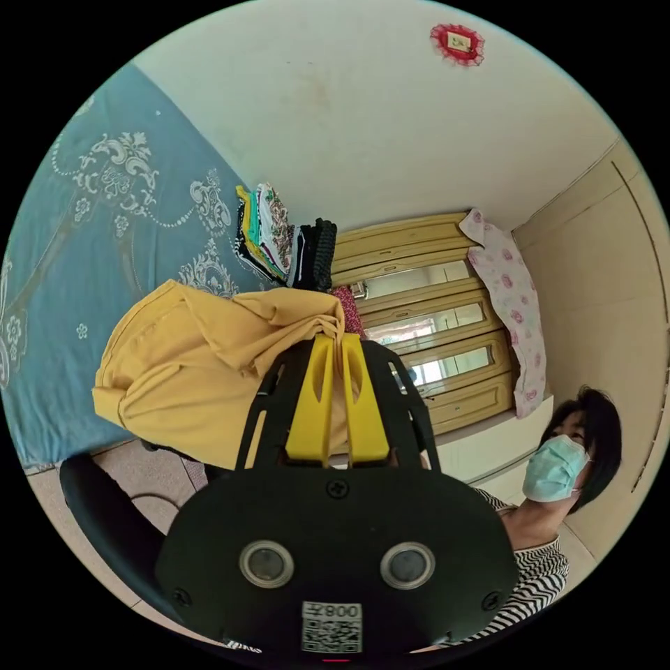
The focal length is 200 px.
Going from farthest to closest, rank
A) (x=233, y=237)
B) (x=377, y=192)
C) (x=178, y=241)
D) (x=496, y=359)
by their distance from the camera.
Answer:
(x=496, y=359)
(x=377, y=192)
(x=233, y=237)
(x=178, y=241)

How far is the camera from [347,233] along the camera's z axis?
1.821 meters

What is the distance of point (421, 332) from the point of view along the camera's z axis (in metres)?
1.756

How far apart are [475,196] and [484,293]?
3.220ft

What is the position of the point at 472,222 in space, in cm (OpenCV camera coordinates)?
(144.1, -126.8, 156.9)

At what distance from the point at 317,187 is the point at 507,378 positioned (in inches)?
96.39

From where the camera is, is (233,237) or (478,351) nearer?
(233,237)

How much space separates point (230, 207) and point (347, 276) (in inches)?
47.29

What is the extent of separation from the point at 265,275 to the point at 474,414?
219.3 cm

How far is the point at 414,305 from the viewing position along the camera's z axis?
1.747 metres

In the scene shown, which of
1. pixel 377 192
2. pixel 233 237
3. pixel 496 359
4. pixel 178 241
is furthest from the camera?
pixel 496 359

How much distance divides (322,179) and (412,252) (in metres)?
1.077

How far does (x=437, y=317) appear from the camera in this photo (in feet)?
5.695

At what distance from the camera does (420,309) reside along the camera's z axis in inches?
68.52

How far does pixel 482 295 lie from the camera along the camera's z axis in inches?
64.74

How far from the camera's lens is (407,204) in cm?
146.8

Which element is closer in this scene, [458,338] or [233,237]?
[233,237]

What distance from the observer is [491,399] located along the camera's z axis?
5.227ft

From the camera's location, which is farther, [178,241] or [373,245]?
[373,245]

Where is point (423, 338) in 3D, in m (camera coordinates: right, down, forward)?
(0.813, -0.024, 1.750)

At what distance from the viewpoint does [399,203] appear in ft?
4.733

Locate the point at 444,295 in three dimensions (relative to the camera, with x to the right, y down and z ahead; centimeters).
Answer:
(103.8, -44.3, 171.0)

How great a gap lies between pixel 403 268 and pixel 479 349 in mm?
1128
